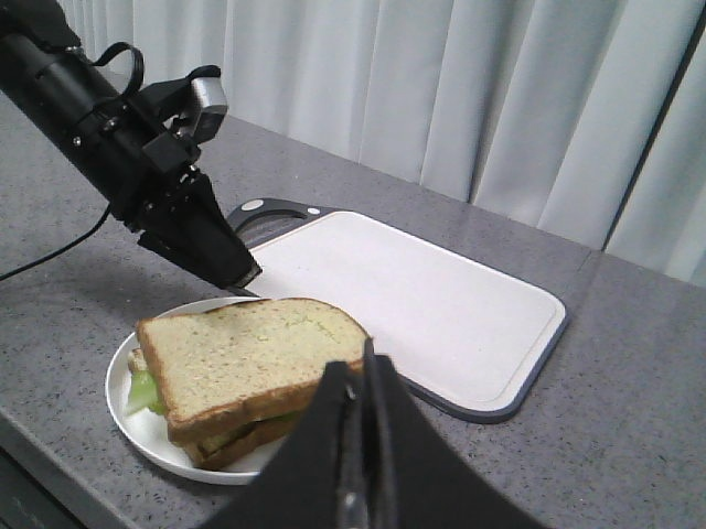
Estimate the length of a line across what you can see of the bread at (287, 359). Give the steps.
Actual span ≈ 13.8 cm
Edges: (161, 399), (366, 335)
Span in the image = sqrt((366 - 161)^2 + (399 - 335)^2) = 215 px
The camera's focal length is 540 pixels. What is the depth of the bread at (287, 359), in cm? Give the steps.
Depth = focal length * actual span / span in the image = 540 * 13.8 / 215 = 34.7 cm
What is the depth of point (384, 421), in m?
0.09
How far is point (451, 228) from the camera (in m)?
0.72
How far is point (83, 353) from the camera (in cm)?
41.5
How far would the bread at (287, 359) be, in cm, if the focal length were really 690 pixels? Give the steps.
Depth = focal length * actual span / span in the image = 690 * 13.8 / 215 = 44.3 cm
